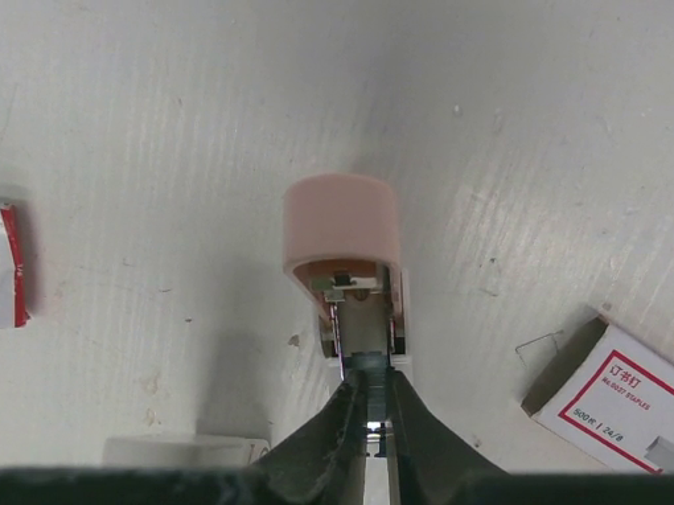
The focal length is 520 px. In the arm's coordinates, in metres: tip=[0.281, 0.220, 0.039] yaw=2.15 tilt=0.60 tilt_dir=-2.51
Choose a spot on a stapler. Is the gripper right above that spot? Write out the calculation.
Stapler: pixel (342, 232)
Spot straight below the gripper: (379, 355)
Gap right in the image ≈ -0.004 m
Gap up in the image ≈ 0.048 m
Image right, in the arm's axes = (cos(yaw), sin(yaw)) = (cos(2.15), sin(2.15)) = (-0.547, 0.837)
Image up, in the arm's axes = (-sin(yaw), cos(yaw)) = (-0.837, -0.547)
Move = gap right × image right + gap up × image up = -0.004 × (-0.547, 0.837) + 0.048 × (-0.837, -0.547) = (-0.038, -0.030) m
New position = tip + move = (0.281, 0.220) + (-0.038, -0.030) = (0.243, 0.190) m
Length of the move = √((-0.038)² + (-0.030)²) = 0.048 m
Lined up (within 0.02 m)? 0.048 ≥ 0.02, so no
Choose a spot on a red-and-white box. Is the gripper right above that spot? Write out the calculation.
Red-and-white box: pixel (644, 403)
Spot straight below the gripper: (379, 355)
Gap right in the image ≈ 0.082 m
Gap up in the image ≈ -0.010 m
Image right, in the arm's axes = (cos(yaw), sin(yaw)) = (cos(2.15), sin(2.15)) = (-0.547, 0.837)
Image up, in the arm's axes = (-sin(yaw), cos(yaw)) = (-0.837, -0.547)
Move = gap right × image right + gap up × image up = 0.082 × (-0.547, 0.837) + (-0.010) × (-0.837, -0.547) = (-0.036, 0.074) m
New position = tip + move = (0.281, 0.220) + (-0.036, 0.074) = (0.245, 0.294) m
Length of the move = √((-0.036)² + 0.074²) = 0.082 m
Lined up (within 0.02 m)? 0.082 ≥ 0.02, so no
